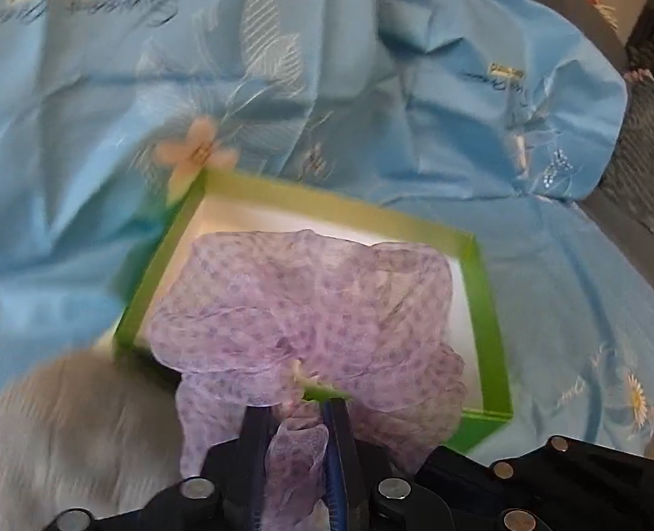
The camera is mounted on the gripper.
Q: How far are the green box at (487, 328) and the point at (245, 16) from each other? No need to be exact.
A: 329 mm
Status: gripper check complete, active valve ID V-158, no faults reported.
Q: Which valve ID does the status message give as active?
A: The active valve ID is V-158.
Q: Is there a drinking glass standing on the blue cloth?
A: No, there is no drinking glass on the blue cloth.
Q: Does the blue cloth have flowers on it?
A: Yes, it does.
Q: Quick one: the spot at (57, 448) nearer the lens than the point at (133, 416)? Yes or no?
A: yes
Q: Estimate how far from the lens the point at (80, 124) is. No need to be exact.
A: 264 mm
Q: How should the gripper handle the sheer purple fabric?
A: Hold it gently and lift it slowly so the thin fabric doesn't snag or tear.
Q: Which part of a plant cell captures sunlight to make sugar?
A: The chloroplast
Q: depth of the green box at (487, 328)
No need to be exact.
A: 323 mm
